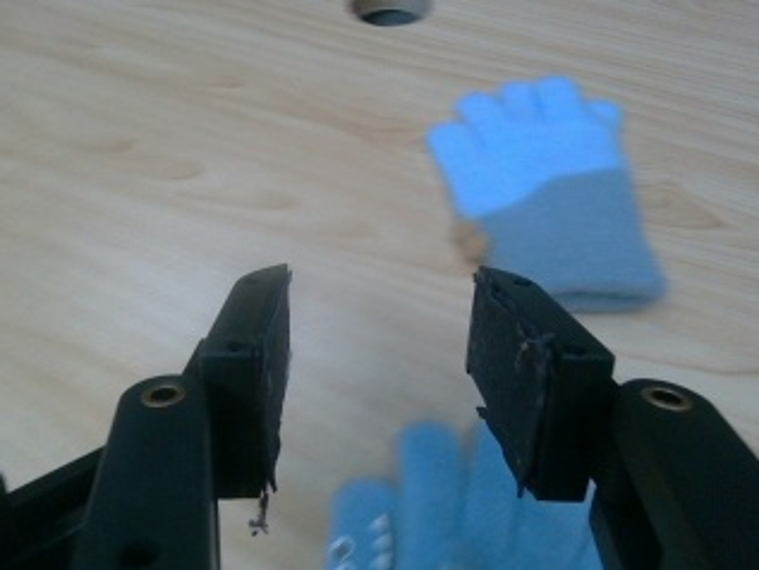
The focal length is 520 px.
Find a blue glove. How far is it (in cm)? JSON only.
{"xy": [547, 190], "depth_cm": 20.6}
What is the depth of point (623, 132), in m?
0.241
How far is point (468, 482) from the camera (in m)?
0.152
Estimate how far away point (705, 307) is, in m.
0.188
